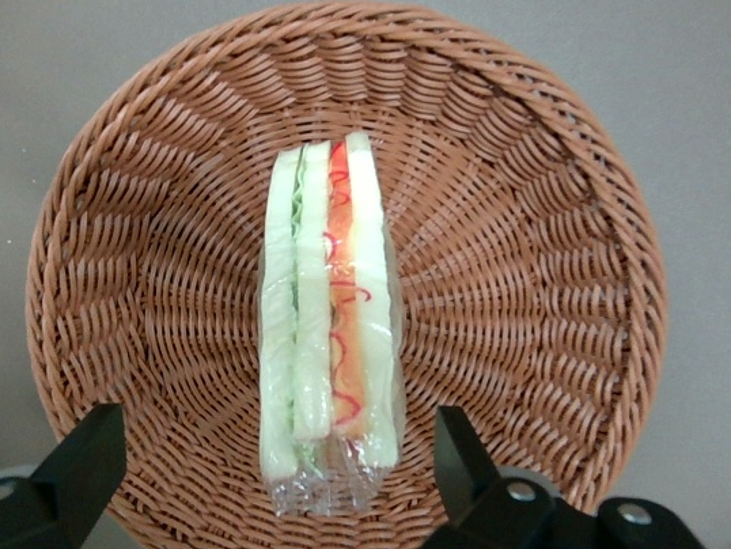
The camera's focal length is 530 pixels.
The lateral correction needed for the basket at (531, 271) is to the right.
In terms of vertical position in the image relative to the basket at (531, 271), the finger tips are further down.
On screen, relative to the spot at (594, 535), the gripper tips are higher.
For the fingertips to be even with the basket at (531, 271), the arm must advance 4.6 inches.
